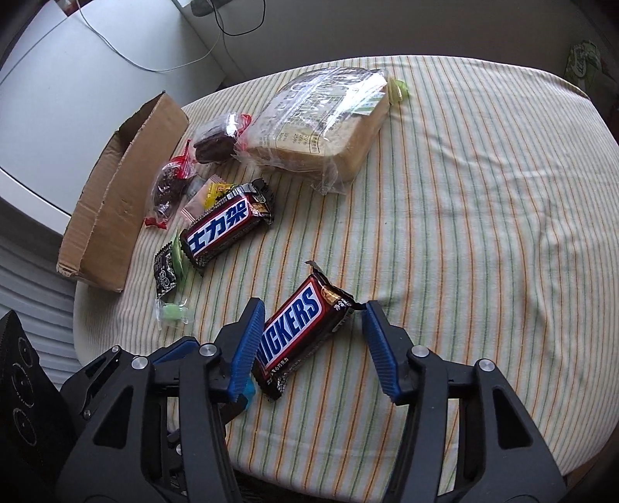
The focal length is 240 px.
Query: Which one's nearer, the spot at pixel column 495, row 261 or the spot at pixel column 379, row 104?
Result: the spot at pixel column 495, row 261
Query: Which one's nearer, the spot at pixel column 328, row 424 or the spot at pixel column 207, row 257?
Result: the spot at pixel column 328, row 424
Query: Which one's nearer, the spot at pixel column 481, row 209 or the spot at pixel column 301, row 54?
Result: the spot at pixel column 481, row 209
Query: I'd like to know the distance between the spot at pixel column 207, row 257 and the spot at pixel column 379, row 104. In metres, please.
Result: 0.162 m
